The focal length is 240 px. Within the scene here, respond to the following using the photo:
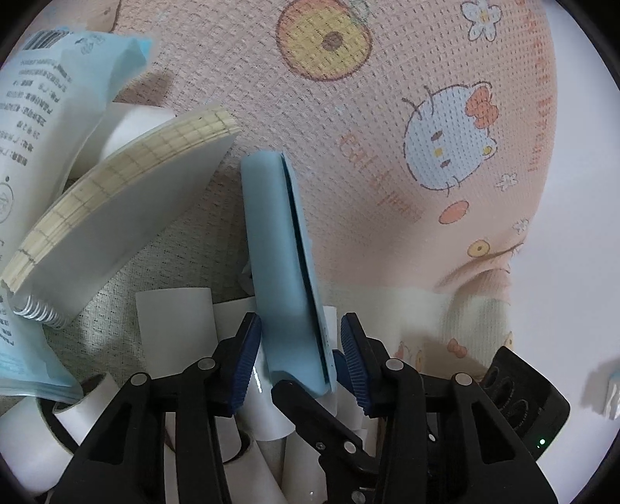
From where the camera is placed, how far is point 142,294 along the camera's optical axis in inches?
3.68

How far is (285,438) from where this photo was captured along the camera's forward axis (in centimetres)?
16.2

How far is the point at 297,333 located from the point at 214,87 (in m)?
0.155

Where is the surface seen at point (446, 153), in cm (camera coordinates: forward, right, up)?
(22.4, 16.6, 12.3)

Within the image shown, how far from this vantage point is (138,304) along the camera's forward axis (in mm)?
93

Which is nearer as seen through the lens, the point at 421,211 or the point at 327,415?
the point at 327,415

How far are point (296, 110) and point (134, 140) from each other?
0.368 feet

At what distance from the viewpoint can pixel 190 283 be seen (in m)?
0.146

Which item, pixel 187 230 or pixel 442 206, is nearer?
pixel 187 230

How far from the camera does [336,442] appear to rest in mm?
83

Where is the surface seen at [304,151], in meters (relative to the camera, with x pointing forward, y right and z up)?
(0.173, -0.001, 0.082)

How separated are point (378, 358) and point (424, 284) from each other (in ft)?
1.583

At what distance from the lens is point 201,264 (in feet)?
0.507

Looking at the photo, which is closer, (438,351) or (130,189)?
(130,189)

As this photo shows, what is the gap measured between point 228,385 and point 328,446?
0.057 metres

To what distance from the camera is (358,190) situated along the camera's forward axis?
0.234m

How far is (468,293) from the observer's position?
1.556 ft
